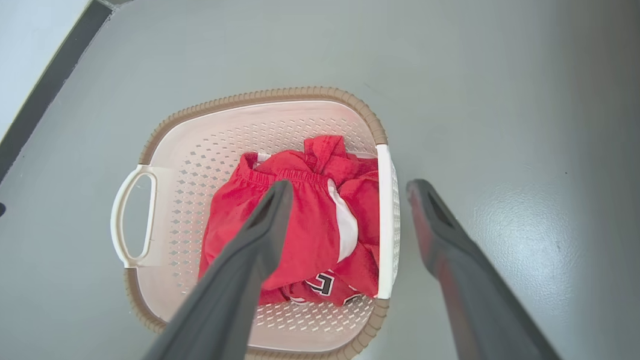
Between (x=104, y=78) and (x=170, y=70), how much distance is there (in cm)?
20.8

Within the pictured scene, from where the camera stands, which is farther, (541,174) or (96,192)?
(96,192)

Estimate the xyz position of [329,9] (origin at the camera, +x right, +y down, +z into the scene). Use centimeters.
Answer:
(1.6, -26.7, 44.9)

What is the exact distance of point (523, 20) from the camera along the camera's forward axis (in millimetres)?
326

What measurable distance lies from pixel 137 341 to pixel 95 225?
0.242 meters

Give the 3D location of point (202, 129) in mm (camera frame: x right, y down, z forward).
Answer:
(-134, -58, 348)

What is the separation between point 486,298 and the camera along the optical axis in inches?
2.48

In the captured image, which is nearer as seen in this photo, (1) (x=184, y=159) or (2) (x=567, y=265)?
(2) (x=567, y=265)

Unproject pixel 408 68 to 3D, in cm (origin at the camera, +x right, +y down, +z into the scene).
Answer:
(11.8, -14.7, 37.9)

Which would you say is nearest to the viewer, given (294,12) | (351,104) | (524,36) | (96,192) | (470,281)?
(470,281)

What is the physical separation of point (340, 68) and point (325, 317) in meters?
0.324

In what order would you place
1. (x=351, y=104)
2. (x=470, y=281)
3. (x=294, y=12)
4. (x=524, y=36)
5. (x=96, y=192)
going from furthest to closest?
(x=96, y=192)
(x=294, y=12)
(x=524, y=36)
(x=351, y=104)
(x=470, y=281)

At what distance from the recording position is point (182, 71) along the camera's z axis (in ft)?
1.866

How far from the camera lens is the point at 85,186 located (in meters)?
0.633

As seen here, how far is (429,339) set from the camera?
1.050 feet

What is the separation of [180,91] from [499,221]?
0.559 m

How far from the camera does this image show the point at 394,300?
0.339 meters

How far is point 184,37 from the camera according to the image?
583mm

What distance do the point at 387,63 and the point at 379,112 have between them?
0.073 m

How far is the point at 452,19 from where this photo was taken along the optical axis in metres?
0.363

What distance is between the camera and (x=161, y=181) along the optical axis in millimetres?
356

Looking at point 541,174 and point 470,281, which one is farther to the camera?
point 541,174

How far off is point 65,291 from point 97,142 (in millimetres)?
300
